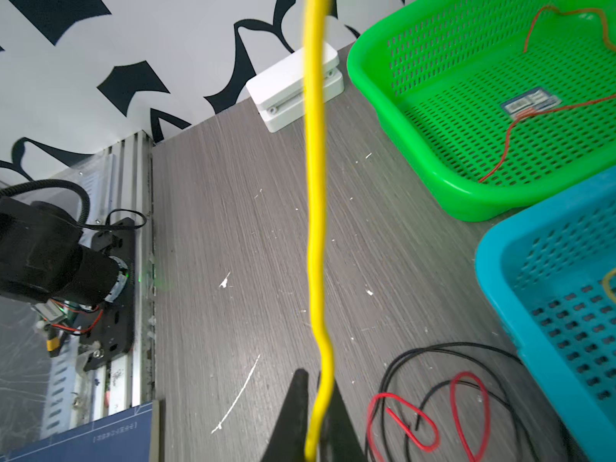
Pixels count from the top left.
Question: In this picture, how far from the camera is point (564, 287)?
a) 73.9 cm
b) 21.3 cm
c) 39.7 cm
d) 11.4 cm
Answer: b

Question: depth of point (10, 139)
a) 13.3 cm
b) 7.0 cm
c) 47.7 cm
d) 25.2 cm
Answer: c

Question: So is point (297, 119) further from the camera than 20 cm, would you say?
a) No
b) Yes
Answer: b

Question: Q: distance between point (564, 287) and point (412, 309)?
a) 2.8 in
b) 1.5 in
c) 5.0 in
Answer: c

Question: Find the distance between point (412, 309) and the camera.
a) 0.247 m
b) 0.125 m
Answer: a

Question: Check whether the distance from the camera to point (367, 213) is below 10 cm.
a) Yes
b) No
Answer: b

